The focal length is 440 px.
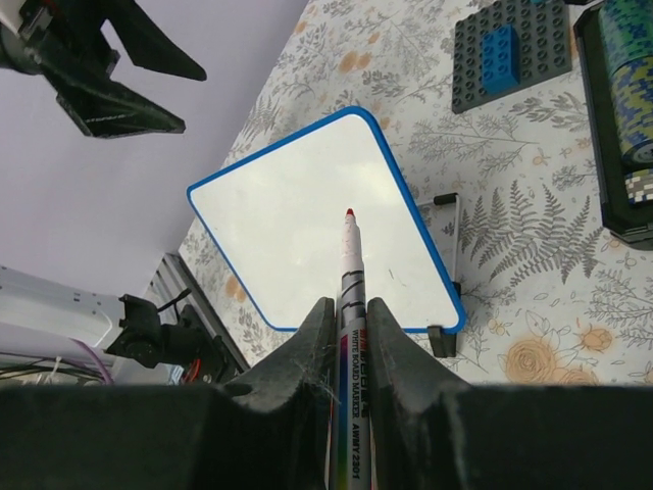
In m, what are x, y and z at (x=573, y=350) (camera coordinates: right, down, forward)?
(0.194, 0.083, 0.332)

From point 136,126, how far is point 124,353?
38.4 centimetres

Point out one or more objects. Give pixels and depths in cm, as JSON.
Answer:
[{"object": "marker", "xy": [350, 255], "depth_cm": 15.8}]

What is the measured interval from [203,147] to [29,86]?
11.82 inches

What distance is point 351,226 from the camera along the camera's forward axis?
17.5cm

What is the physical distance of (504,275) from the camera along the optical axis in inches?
15.53

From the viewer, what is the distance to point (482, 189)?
0.44 metres

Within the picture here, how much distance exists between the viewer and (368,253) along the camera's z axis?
392 millimetres

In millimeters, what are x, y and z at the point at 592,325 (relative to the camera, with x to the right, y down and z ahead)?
(207, 62, 328)

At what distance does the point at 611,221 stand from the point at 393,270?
170 millimetres

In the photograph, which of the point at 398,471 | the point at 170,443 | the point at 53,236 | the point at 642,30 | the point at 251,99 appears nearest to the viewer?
the point at 170,443

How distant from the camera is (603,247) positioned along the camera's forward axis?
1.112 feet

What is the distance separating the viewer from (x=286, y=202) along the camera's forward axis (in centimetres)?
43.5

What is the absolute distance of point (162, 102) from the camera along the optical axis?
857mm

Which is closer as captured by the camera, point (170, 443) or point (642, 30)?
point (170, 443)

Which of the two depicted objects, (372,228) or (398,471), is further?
(372,228)

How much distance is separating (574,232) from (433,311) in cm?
13.8

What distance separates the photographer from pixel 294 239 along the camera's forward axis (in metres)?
0.46
